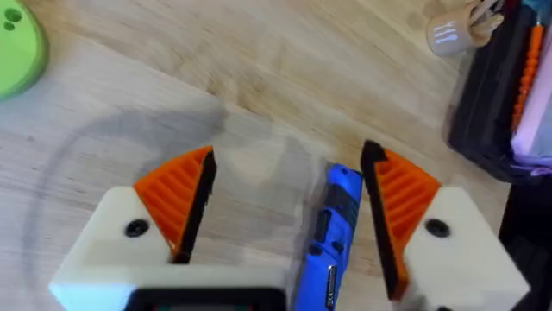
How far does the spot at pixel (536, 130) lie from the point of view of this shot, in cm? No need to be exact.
39
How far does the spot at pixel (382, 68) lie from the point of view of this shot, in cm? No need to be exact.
41
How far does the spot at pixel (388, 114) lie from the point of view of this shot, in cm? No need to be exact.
42
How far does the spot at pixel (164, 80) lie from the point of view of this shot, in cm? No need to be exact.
29
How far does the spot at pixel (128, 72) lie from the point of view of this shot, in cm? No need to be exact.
28
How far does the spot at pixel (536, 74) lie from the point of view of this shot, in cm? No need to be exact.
42
